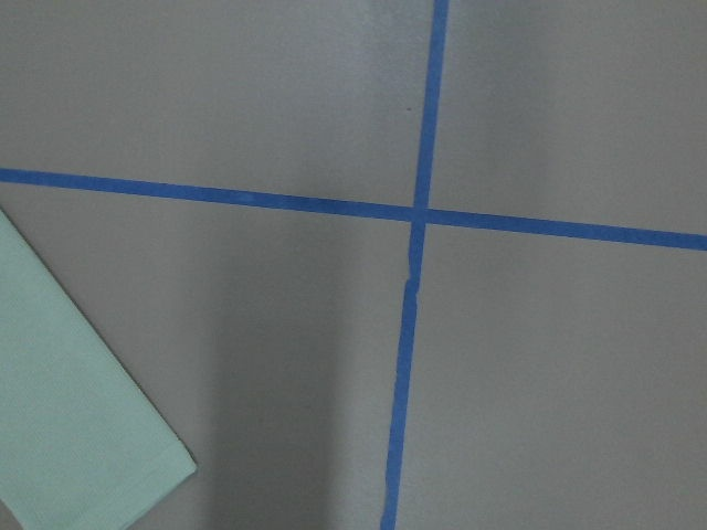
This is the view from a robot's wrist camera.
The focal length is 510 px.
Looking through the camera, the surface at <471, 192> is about 34.7cm away.
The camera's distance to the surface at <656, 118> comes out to 34.0cm.
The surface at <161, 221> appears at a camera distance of 36.0cm.
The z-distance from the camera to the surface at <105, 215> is 36.3cm.
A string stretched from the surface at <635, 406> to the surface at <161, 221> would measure 34.5cm.
